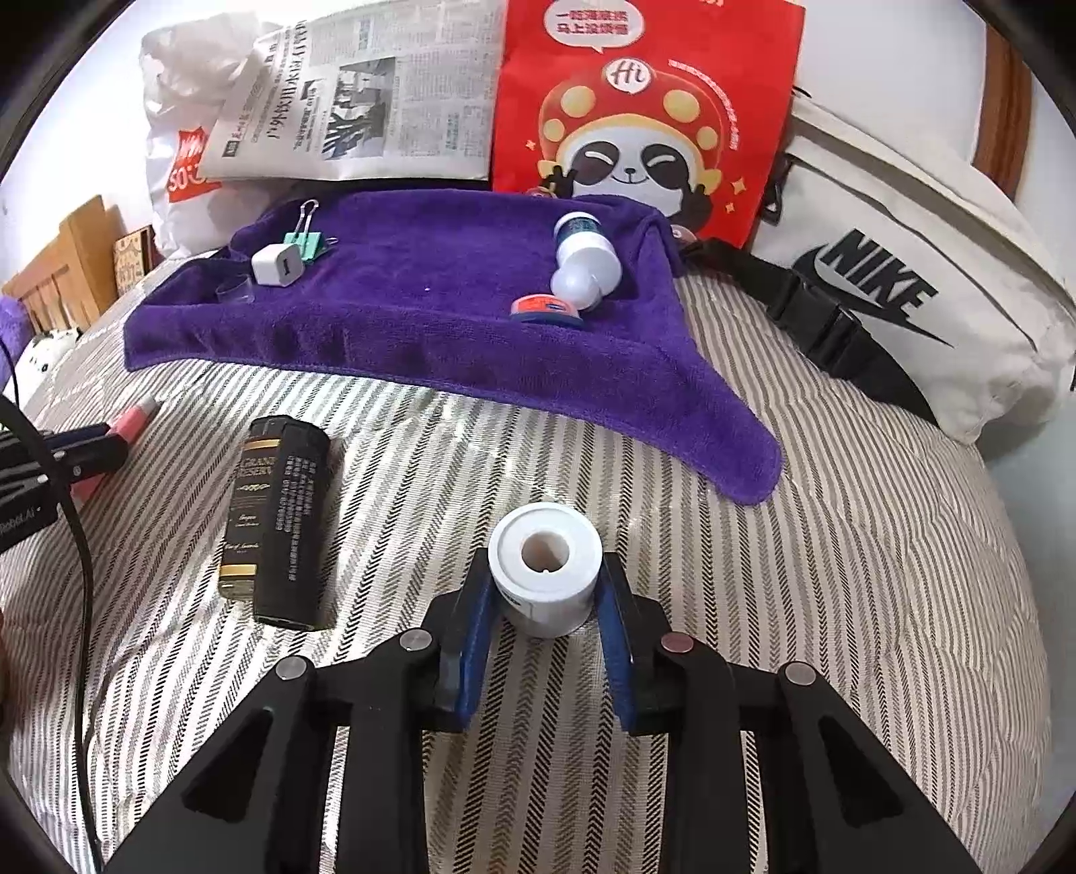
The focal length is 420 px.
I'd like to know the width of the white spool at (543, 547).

2.6 centimeters

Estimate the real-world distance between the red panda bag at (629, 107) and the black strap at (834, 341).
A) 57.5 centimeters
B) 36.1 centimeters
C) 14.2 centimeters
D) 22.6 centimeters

D)

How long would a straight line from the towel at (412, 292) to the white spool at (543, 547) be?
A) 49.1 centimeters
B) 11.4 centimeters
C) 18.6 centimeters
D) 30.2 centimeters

C)

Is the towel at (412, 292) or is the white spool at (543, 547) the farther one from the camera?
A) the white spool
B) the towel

B)

